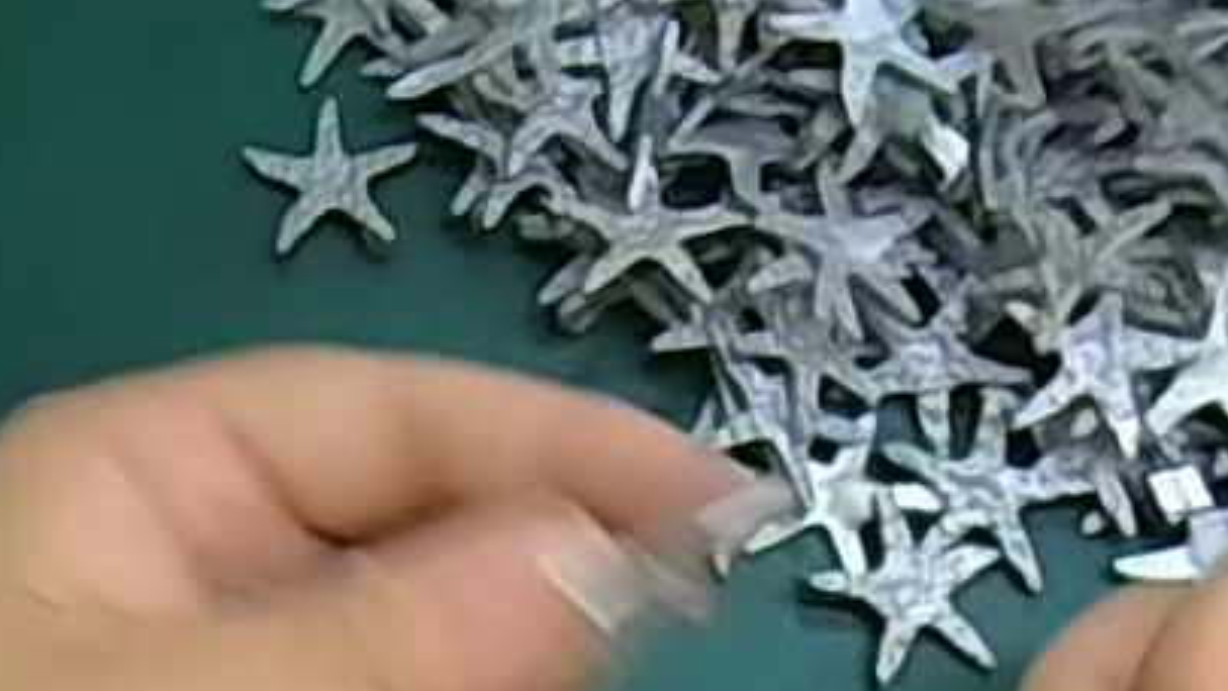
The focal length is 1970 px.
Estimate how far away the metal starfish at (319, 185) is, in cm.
32.4
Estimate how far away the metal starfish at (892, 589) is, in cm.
30.0
